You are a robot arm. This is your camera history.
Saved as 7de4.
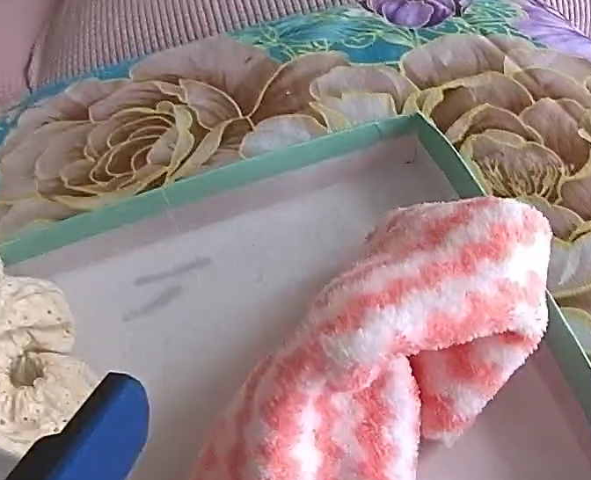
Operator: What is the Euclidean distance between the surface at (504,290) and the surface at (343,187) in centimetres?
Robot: 11.8 centimetres.
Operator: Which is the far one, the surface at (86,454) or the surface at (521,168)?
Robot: The surface at (521,168).
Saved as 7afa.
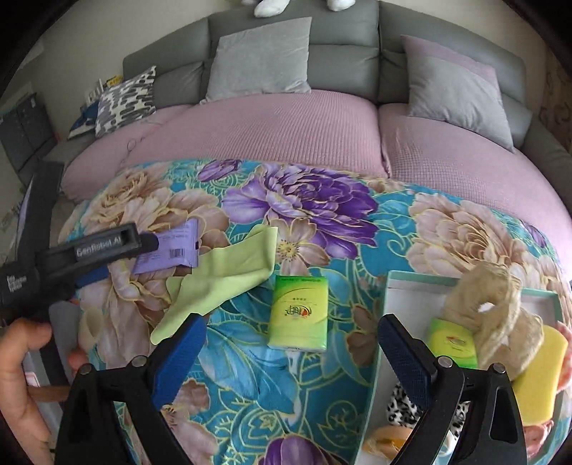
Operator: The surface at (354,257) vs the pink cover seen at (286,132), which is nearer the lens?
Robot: The surface at (354,257).
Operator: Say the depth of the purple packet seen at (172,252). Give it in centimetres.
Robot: 22.0 centimetres.
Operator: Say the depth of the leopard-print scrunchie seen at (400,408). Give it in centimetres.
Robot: 11.5 centimetres.
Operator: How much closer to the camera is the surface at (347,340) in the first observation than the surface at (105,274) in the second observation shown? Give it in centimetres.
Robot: 6.7 centimetres.
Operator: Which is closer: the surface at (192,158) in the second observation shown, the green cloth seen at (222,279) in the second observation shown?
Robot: The green cloth seen at (222,279) in the second observation shown.
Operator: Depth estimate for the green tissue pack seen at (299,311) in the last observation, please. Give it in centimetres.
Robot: 17.2 centimetres.
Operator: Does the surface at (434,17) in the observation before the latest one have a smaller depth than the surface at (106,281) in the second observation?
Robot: No.
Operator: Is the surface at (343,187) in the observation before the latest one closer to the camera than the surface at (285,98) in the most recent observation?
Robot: Yes.
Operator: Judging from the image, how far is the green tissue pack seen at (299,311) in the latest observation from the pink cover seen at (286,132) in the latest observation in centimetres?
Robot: 37.0 centimetres.
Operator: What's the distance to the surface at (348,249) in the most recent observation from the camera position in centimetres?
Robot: 22.8 centimetres.
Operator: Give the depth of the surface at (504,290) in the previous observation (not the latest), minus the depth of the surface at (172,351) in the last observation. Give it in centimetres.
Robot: 6.9 centimetres.
